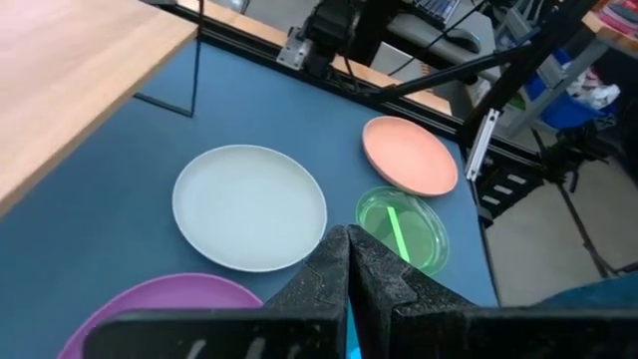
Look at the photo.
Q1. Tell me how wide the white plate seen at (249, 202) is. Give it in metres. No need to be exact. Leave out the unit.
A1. 0.19

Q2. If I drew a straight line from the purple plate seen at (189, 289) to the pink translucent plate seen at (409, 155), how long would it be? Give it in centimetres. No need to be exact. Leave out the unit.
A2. 46

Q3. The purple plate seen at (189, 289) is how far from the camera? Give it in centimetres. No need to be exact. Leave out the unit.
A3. 32

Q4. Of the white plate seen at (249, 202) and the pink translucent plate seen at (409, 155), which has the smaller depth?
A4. white plate

